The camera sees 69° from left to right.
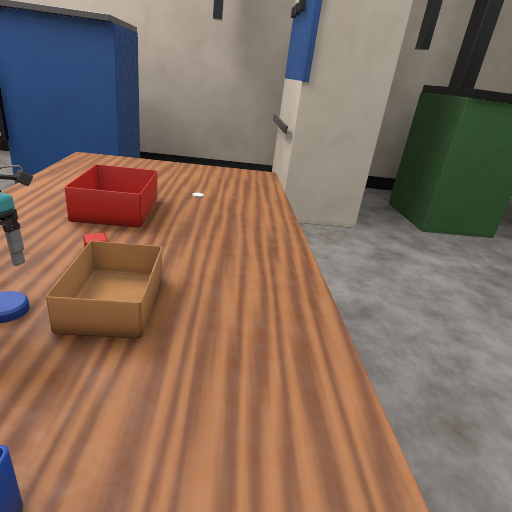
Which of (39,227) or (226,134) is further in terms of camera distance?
(226,134)

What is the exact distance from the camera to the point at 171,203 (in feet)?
4.94

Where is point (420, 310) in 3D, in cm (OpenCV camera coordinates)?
(113.0, 37.4, 253.2)

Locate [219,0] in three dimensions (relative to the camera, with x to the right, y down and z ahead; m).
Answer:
(-0.390, -2.730, 3.939)

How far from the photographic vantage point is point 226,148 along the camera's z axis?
5102 millimetres

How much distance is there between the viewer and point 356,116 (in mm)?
3345

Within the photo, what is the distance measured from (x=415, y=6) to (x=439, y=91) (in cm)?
141.6

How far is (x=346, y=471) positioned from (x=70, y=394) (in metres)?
0.46

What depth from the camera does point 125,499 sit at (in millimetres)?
479

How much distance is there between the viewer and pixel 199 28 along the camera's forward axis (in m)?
4.45

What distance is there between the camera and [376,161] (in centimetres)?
531.9

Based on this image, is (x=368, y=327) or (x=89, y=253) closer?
(x=89, y=253)

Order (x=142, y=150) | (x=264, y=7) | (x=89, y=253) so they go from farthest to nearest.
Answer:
(x=142, y=150) → (x=264, y=7) → (x=89, y=253)

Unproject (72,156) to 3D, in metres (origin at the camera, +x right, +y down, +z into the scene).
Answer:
(-0.986, -0.535, 1.981)

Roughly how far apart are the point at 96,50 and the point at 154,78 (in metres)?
1.63

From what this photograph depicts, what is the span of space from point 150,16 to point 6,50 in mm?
1901

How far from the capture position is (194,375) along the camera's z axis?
68.5cm

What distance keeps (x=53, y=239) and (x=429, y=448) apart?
1646 mm

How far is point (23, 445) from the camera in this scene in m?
0.53

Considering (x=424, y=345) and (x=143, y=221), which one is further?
(x=424, y=345)

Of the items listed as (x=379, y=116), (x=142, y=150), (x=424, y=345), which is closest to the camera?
(x=424, y=345)

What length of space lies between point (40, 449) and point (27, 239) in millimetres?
740

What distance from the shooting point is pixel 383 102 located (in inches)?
130.16
